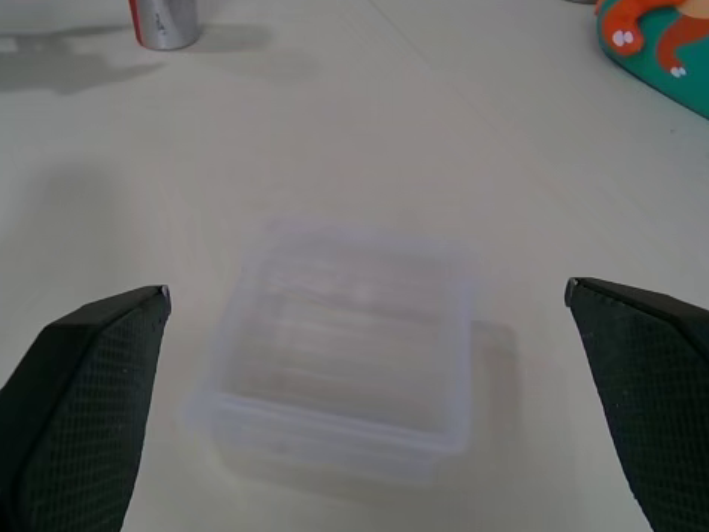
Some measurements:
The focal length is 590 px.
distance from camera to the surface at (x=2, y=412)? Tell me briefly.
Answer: Roughly 0.061 m from the viewpoint.
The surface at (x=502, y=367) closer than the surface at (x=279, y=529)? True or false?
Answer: false
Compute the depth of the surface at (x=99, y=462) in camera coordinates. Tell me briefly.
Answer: Roughly 0.070 m from the viewpoint.
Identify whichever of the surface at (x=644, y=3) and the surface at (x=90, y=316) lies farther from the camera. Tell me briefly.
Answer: The surface at (x=644, y=3) is further.
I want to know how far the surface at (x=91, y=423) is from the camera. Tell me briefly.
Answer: It's about 0.069 m away.
